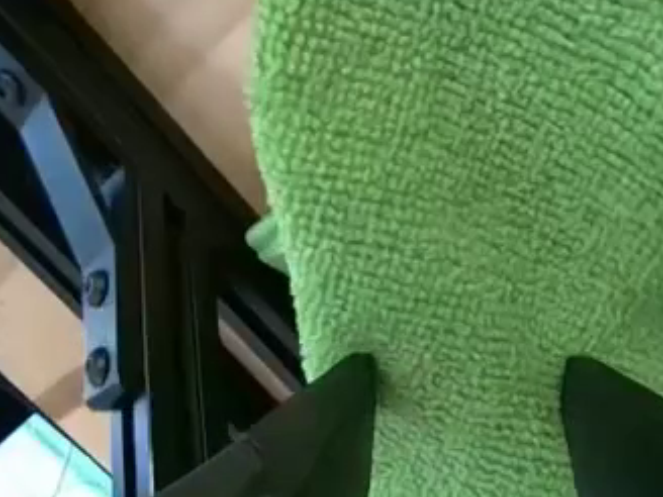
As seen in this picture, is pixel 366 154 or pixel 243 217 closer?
pixel 366 154

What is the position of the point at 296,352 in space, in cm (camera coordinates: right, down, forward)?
(-1.0, 3.2, 20.5)

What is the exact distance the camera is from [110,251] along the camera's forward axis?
17.2 centimetres

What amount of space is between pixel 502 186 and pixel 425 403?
41 millimetres

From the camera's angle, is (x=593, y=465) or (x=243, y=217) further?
(x=243, y=217)

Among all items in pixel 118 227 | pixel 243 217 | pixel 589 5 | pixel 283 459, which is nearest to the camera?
pixel 283 459

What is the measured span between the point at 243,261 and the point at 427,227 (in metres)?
0.105

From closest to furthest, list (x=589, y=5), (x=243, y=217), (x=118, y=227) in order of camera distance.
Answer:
(x=589, y=5) → (x=118, y=227) → (x=243, y=217)

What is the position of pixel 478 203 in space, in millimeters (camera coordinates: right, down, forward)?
(24, -7, 103)

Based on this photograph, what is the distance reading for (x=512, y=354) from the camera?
11.0 centimetres

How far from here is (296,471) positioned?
66 mm

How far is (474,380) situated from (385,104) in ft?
0.162

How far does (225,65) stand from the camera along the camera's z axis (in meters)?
0.183

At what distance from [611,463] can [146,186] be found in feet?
0.458

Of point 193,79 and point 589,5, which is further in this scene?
point 193,79

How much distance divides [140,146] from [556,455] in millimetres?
134

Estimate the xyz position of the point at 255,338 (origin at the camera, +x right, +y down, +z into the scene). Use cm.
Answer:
(-2.3, 2.8, 20.8)

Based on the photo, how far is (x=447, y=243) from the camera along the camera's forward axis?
0.343ft

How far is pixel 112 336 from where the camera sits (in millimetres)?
163

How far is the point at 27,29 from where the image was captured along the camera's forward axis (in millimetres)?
180

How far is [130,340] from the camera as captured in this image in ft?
0.535

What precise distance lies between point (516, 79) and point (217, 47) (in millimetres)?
107

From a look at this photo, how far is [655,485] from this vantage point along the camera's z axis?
68 mm
